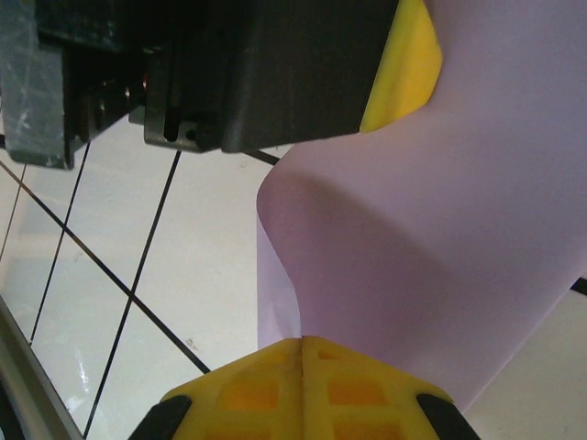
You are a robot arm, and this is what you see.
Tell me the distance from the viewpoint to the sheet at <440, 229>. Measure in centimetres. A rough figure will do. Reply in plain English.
The sheet at <440, 229> has a depth from the camera of 11 cm.
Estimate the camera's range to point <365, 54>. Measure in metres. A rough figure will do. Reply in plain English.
The camera sees point <365, 54> at a depth of 0.09 m.
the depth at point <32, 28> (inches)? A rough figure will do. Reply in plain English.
The camera sees point <32, 28> at a depth of 2 in.
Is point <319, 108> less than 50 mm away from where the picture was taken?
no
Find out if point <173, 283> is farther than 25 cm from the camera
no
